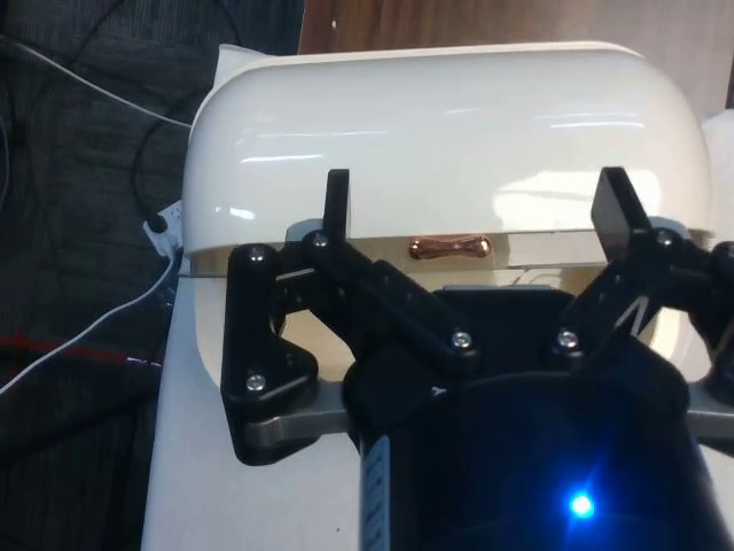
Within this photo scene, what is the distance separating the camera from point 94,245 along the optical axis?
5.004 ft

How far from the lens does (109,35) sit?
1.500m

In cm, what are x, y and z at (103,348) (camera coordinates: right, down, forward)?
(-57.2, 13.1, 151.4)

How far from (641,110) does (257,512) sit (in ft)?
1.541

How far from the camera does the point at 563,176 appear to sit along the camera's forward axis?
1.301 feet

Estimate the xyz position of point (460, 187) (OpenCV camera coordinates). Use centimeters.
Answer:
(5.2, -5.7, 39.7)

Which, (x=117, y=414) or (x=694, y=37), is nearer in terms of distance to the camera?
(x=694, y=37)

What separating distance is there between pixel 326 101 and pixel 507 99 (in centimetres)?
10.6

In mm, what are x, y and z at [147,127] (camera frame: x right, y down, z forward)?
(-476, -343, 1508)

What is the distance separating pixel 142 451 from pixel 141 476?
0.174 feet

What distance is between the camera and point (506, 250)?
368 millimetres

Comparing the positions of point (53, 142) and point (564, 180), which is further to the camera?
point (53, 142)

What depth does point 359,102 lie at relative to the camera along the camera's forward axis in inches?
16.20

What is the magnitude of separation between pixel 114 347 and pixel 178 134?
1.564ft

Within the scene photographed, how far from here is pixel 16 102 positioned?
1.535m

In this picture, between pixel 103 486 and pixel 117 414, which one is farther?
pixel 103 486

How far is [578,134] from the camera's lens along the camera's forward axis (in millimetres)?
398

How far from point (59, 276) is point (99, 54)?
484 millimetres

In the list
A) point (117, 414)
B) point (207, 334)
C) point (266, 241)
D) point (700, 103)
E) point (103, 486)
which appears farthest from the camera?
point (103, 486)

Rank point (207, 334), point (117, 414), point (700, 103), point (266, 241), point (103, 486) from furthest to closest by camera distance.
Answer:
1. point (103, 486)
2. point (117, 414)
3. point (700, 103)
4. point (207, 334)
5. point (266, 241)

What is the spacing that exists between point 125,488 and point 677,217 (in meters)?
1.374

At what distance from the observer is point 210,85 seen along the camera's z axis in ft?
4.873

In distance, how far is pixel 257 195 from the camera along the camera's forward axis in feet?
1.297
